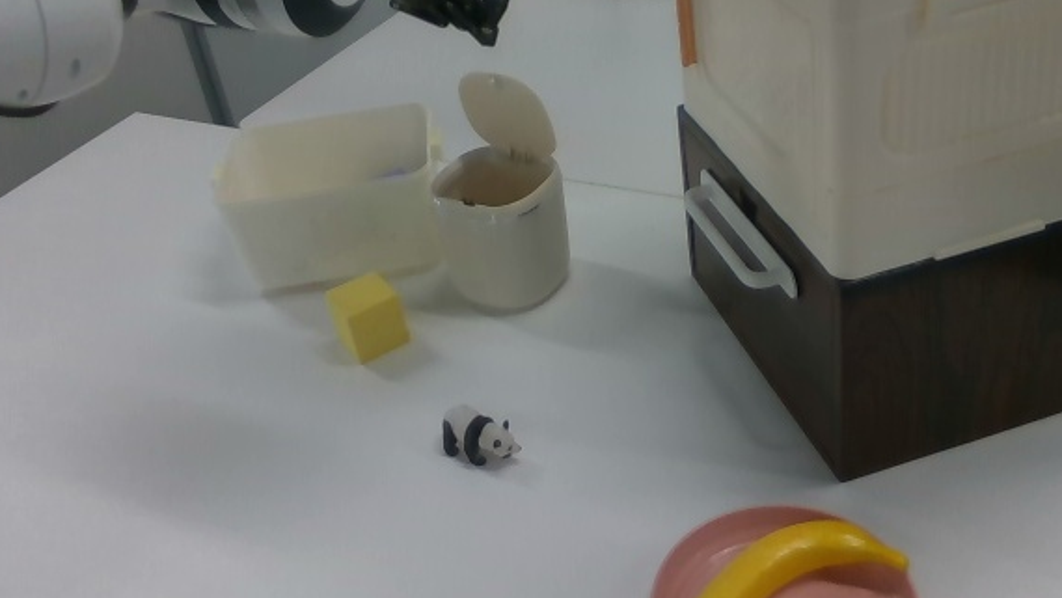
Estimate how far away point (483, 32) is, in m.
1.096
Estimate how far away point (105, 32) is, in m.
0.647
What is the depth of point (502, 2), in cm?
101.4
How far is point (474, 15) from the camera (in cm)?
105.9
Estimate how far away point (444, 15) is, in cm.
105.6
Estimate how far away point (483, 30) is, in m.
1.095
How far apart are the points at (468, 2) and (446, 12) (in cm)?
3.2
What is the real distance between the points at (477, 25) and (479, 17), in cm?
0.8
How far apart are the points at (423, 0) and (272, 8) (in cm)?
19.3
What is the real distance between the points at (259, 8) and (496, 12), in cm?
26.6
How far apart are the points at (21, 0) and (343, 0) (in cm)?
26.7
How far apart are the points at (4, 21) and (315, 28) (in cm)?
26.8
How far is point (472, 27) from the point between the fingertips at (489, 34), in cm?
4.3
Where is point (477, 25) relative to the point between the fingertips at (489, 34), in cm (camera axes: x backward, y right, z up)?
4.8, -0.7, 0.0
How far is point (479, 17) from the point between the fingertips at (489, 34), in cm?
5.3
